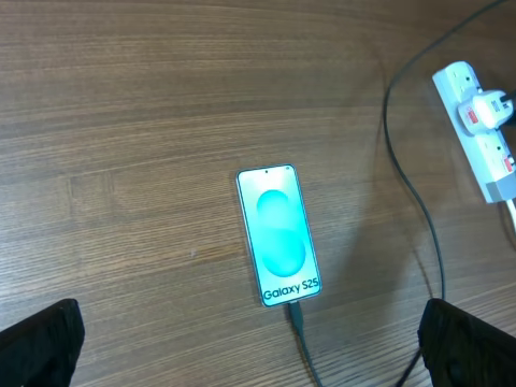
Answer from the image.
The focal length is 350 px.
Query: Would a block dropped immediately to the image-right of the phone crowd the space between the phone and the white plug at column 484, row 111?
Result: yes
Query: To lose sight of the white plug as quickly as possible by panning, which way should the camera go, left or right?
Result: left
